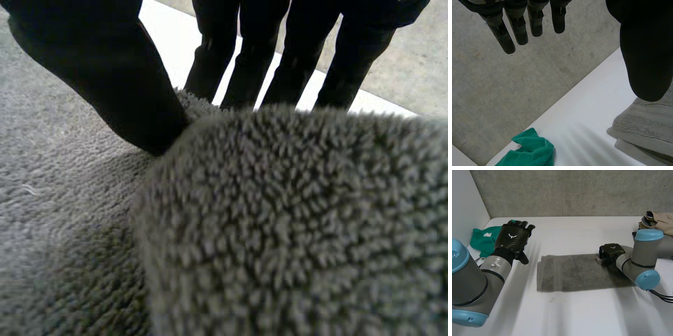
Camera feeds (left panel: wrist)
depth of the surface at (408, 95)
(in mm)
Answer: Maybe 477 mm.
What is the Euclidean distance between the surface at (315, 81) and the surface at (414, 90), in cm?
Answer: About 18.7 cm, straight-line.
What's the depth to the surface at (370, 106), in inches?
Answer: 16.1 in or so.
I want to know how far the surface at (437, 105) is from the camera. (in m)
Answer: Roughly 0.462 m.
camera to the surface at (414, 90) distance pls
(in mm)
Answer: 471 mm or so.
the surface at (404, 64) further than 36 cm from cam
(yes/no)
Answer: yes
